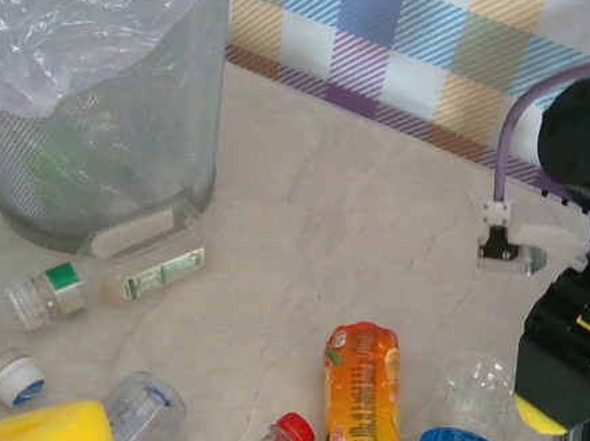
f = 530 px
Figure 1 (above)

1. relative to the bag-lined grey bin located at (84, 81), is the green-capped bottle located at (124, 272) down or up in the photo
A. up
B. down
B
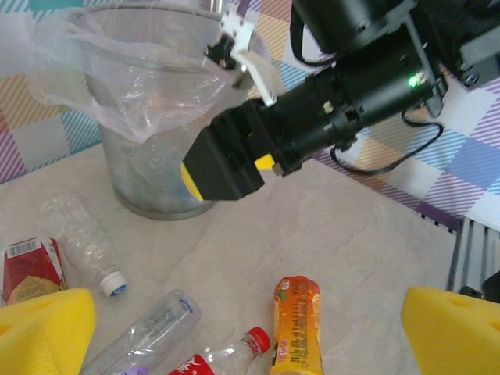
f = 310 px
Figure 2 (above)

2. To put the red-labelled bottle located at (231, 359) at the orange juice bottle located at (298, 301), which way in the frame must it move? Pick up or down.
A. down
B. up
B
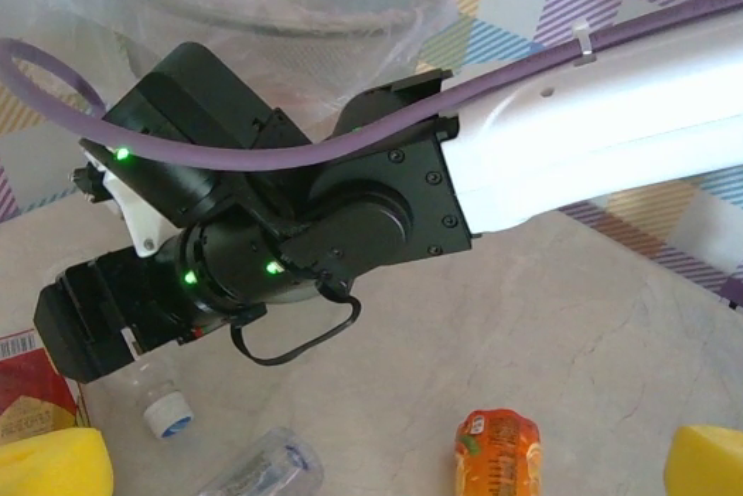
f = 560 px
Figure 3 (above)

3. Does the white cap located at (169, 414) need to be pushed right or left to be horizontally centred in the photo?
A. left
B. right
B
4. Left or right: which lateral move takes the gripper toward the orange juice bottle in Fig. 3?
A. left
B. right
B
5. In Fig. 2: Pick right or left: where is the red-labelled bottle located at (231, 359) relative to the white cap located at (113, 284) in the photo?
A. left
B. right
B
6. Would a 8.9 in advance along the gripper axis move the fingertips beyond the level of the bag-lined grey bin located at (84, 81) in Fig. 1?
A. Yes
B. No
B
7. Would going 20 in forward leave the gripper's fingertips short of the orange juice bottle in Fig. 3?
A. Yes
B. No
B
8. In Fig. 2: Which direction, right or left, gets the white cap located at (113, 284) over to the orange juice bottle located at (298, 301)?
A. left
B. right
B
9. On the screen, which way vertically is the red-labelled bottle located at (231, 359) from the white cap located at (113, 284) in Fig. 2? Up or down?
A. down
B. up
A
